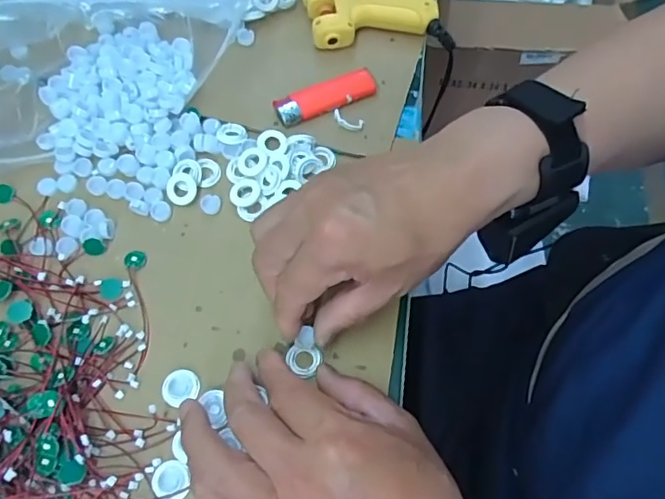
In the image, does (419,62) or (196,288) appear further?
(419,62)

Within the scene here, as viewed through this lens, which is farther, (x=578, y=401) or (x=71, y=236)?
(x=71, y=236)

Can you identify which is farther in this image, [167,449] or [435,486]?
[167,449]

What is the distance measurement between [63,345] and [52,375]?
0.019 m

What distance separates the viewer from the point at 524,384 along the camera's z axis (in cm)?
37.7

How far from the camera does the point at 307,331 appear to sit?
0.340 metres

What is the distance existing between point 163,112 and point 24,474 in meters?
0.258

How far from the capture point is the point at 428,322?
463mm

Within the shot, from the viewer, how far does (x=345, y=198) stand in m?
0.284

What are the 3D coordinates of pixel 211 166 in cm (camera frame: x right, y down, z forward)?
(-9.1, -6.2, 40.5)

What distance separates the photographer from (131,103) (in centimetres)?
40.7

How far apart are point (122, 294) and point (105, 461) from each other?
105mm

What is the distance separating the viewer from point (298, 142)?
39.5cm

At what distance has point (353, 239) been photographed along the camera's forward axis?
279 mm

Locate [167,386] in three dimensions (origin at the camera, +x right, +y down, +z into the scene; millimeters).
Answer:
(-103, 86, 338)

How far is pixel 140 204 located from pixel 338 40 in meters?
0.206

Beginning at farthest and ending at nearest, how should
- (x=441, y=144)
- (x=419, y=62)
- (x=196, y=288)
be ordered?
(x=419, y=62)
(x=196, y=288)
(x=441, y=144)

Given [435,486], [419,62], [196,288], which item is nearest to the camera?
[435,486]

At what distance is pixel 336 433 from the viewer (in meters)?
0.271

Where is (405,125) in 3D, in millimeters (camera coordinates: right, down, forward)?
(58, -98, 426)

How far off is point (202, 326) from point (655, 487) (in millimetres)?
268

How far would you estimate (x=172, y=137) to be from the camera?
1.321ft

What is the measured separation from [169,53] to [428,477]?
14.11 inches
